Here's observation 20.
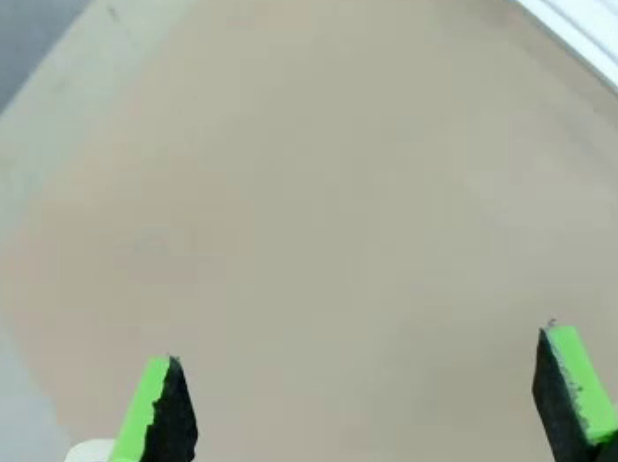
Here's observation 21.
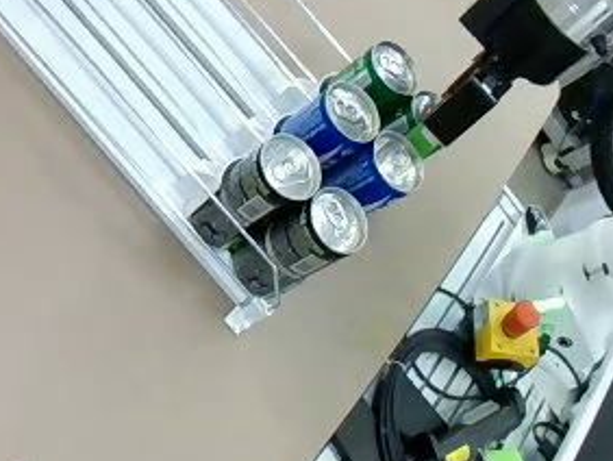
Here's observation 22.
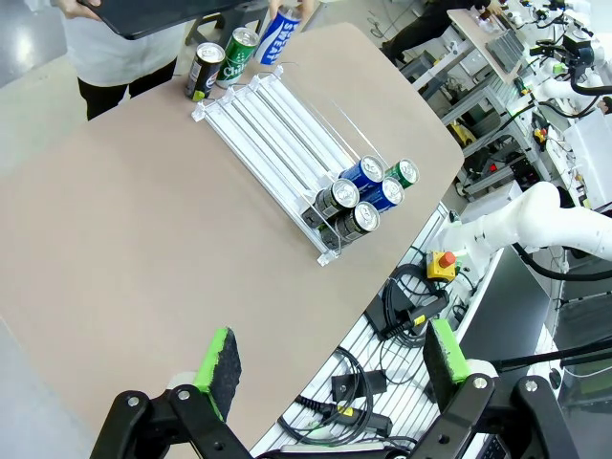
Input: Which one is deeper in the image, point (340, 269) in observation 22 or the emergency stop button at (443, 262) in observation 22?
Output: Farther: the emergency stop button at (443, 262) in observation 22
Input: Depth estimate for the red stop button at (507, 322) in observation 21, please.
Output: It's roughly 96.4 centimeters from the lens.
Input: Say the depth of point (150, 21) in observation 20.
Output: That's 163.5 centimeters.
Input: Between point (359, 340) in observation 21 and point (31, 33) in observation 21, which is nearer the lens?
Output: Point (31, 33) in observation 21 is in front.
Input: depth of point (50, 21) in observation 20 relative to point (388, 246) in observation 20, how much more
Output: 138.2 centimeters farther.
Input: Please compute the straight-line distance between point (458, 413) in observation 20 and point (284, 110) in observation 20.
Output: The distance is about 24.1 centimeters.
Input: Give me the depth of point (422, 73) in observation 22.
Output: Close to 240.5 centimeters.
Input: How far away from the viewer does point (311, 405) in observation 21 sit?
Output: It's roughly 66.0 centimeters from the lens.
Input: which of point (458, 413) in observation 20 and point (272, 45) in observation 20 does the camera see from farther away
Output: Point (272, 45) in observation 20 lies farther out.
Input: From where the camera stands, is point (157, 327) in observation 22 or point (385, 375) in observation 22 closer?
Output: Closer: point (157, 327) in observation 22
